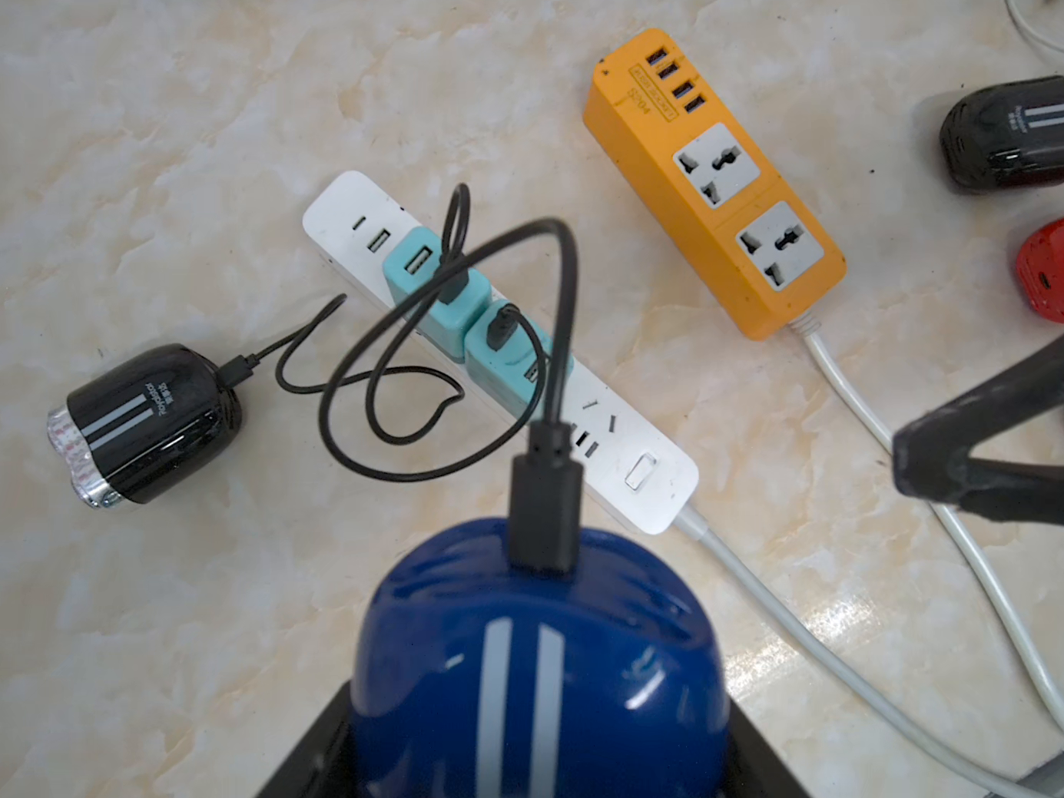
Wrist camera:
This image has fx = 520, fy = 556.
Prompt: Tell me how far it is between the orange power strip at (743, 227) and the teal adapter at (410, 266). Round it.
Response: approx. 16 cm

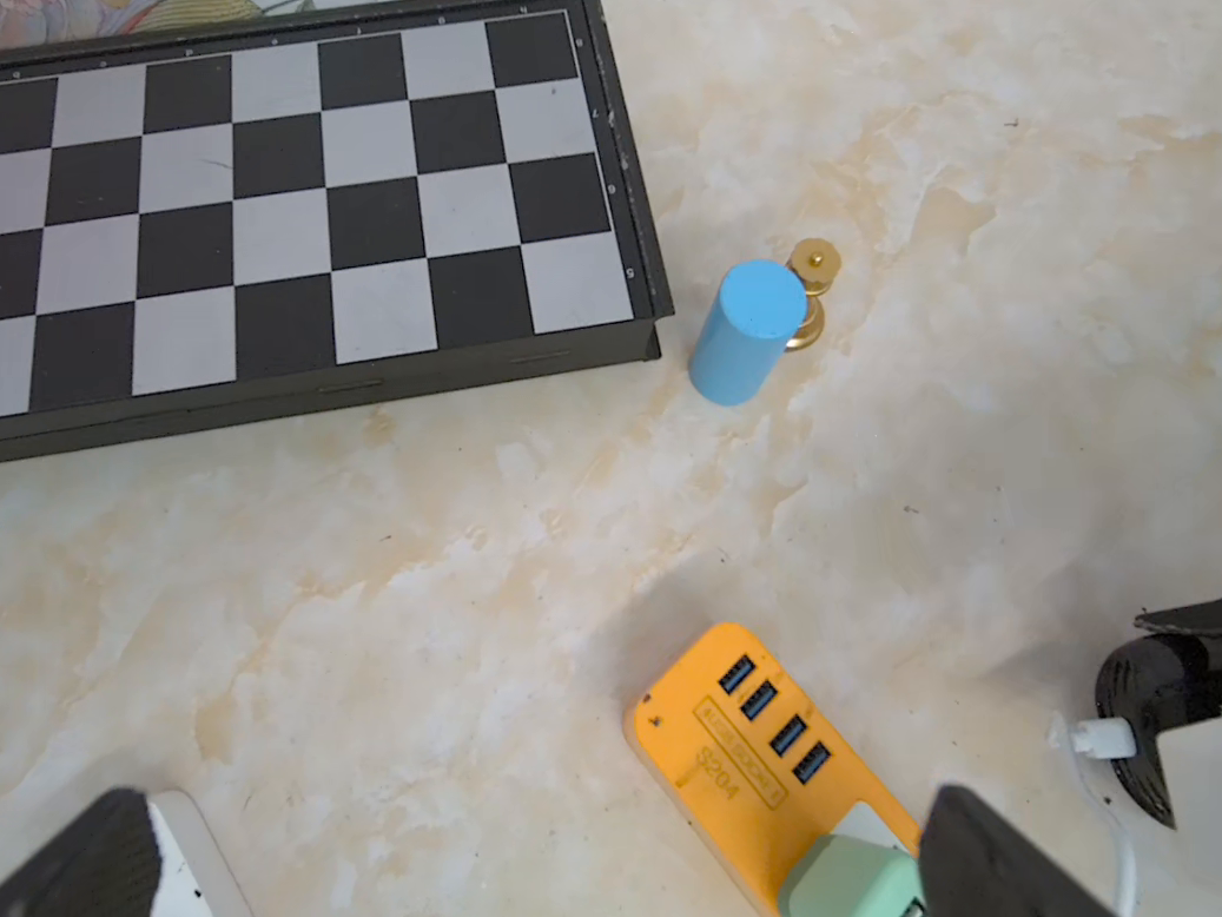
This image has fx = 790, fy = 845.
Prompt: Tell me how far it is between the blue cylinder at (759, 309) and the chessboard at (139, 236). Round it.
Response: approx. 23 cm

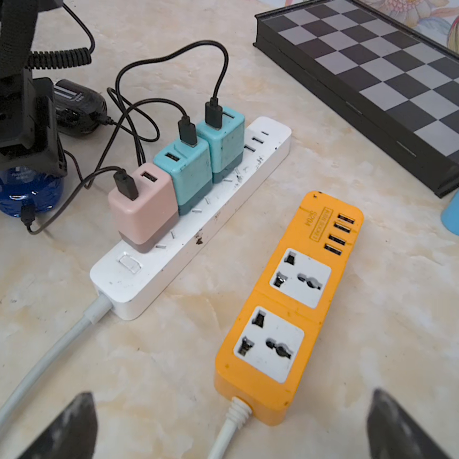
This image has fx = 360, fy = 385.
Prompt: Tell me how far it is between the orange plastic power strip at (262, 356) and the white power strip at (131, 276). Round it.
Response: approx. 10 cm

